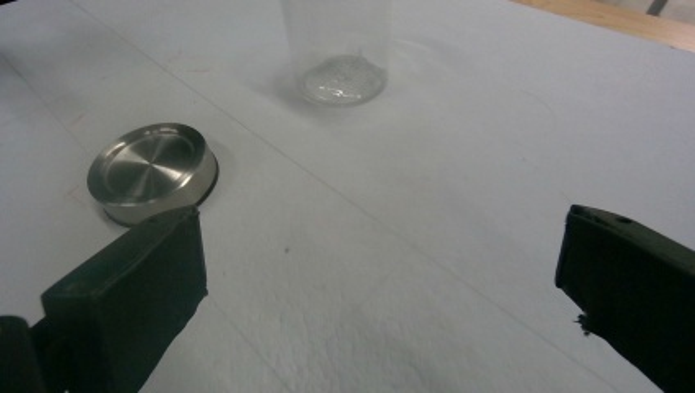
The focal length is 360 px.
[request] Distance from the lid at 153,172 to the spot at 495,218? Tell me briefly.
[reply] I get 204 mm.
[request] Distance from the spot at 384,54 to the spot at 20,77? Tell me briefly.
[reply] I get 326 mm.
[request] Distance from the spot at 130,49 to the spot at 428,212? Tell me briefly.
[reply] I get 328 mm.
